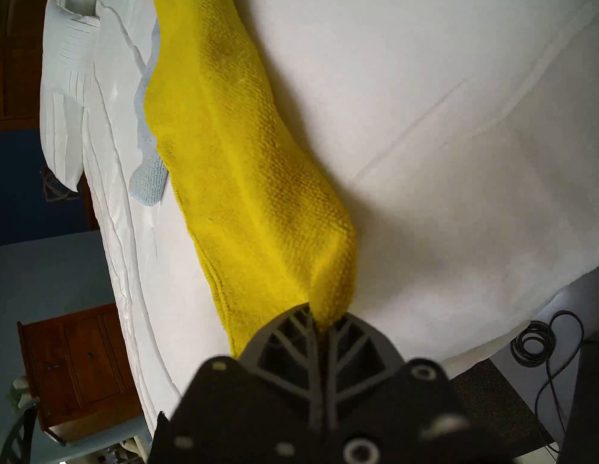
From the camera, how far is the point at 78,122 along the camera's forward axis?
3.830 feet

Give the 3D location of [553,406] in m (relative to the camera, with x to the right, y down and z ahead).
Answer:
(0.711, 0.500, 0.642)

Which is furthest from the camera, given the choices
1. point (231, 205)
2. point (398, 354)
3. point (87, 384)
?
point (87, 384)

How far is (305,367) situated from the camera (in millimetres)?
80

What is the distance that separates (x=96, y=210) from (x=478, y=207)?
138.8 cm

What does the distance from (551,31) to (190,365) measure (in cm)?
33.2

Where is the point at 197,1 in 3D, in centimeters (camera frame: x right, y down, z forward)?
(-5.4, -11.9, 13.5)

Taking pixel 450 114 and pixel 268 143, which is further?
pixel 268 143

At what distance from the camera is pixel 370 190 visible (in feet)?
0.36

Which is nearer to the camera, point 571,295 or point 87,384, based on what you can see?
point 571,295

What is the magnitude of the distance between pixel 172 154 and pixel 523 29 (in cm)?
20.1

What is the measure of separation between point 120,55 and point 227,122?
533 millimetres

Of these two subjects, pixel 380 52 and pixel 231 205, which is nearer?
pixel 380 52

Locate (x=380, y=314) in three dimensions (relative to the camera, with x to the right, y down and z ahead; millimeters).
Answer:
(36, 37, 126)

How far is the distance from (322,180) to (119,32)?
2.005 feet

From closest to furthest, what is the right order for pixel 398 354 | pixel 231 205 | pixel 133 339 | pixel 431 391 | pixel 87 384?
pixel 431 391, pixel 398 354, pixel 231 205, pixel 133 339, pixel 87 384

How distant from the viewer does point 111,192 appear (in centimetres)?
67.9

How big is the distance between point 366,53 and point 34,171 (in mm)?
2590

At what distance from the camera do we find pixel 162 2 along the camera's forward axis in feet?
0.56

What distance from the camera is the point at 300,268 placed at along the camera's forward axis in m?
0.12

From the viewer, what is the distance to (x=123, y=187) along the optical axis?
533 mm

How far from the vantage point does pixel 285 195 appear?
11.8 centimetres

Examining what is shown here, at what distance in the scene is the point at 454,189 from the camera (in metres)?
0.09
